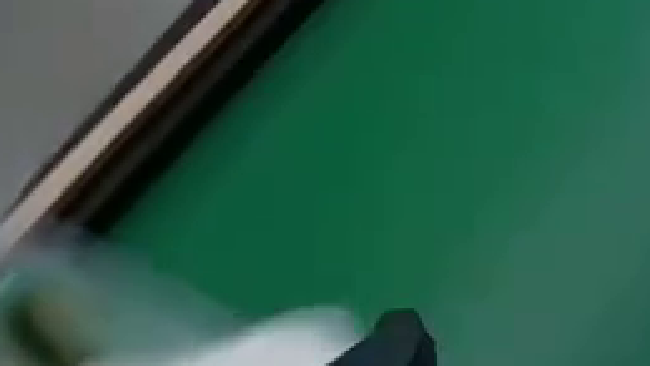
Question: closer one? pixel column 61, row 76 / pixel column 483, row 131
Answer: Pixel column 483, row 131

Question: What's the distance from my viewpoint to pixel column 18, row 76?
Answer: 166.5cm

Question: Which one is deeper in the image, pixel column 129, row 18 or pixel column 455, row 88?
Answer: Pixel column 129, row 18

